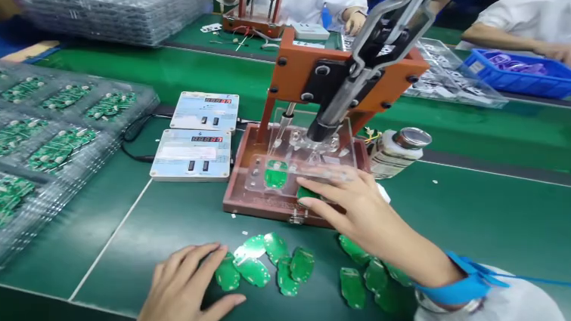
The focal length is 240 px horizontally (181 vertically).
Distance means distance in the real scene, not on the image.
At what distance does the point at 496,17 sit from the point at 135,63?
1.314 meters

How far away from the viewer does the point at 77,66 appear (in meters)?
0.695

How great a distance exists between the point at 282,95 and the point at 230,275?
11.17 inches

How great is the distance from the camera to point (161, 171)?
0.335m

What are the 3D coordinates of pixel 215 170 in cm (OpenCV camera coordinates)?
(-10.8, 1.9, 35.7)

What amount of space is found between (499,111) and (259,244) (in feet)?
2.631

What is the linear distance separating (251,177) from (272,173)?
0.031 m

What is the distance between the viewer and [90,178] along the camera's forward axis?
0.336m

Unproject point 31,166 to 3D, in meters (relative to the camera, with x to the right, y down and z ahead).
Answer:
(-0.377, 0.014, 0.302)

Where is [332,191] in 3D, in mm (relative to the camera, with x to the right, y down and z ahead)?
(48, 41, 273)

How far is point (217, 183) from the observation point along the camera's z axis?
1.218 feet

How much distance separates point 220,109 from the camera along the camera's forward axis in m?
0.426

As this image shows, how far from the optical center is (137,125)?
39.3 centimetres

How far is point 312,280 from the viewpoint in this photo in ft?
1.077

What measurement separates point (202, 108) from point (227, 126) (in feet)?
0.241

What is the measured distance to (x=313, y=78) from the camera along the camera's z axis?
21.1cm

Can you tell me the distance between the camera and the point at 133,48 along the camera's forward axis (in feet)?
1.967

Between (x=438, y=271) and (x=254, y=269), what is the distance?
0.619 feet
